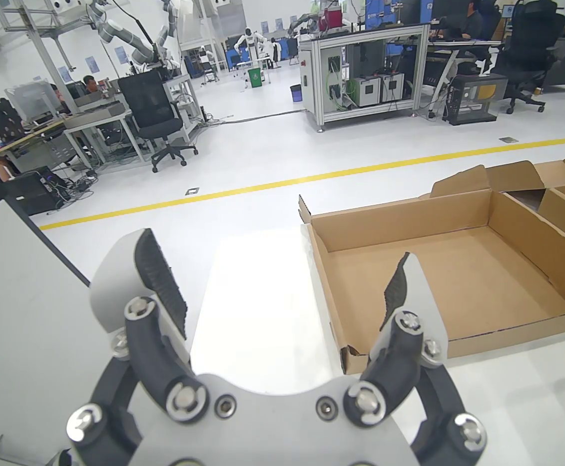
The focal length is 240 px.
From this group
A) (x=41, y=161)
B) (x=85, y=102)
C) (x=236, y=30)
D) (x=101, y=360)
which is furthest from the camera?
(x=236, y=30)

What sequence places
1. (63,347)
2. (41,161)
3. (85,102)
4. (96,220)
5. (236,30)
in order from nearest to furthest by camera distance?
(63,347) < (96,220) < (41,161) < (85,102) < (236,30)

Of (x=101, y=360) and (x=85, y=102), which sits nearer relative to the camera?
(x=101, y=360)

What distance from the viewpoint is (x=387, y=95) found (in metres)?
2.929

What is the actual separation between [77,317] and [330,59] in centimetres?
324.5

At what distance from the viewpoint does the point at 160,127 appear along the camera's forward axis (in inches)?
106.94

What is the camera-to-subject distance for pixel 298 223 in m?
1.689

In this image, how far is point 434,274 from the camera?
355 millimetres

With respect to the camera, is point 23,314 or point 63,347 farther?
point 63,347

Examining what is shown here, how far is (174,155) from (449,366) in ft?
11.683

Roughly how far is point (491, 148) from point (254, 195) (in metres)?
2.199

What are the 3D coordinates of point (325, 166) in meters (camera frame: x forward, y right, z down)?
(2.305, 0.409, -0.636)

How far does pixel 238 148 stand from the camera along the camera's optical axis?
3.016m

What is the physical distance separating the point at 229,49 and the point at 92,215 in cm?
626.5

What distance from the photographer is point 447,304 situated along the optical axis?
31.4 centimetres

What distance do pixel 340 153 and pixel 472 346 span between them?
2.436 meters

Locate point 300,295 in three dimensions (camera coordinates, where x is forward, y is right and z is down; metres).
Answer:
(0.375, 0.029, 0.098)

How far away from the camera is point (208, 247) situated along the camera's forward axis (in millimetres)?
1624

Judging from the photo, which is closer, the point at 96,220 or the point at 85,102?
the point at 96,220

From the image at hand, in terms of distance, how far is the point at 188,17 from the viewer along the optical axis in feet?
16.030

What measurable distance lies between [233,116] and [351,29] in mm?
2159

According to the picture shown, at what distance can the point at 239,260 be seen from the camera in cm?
45.1

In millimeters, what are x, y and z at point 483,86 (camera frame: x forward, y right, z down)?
(2535, 2201, -1602)
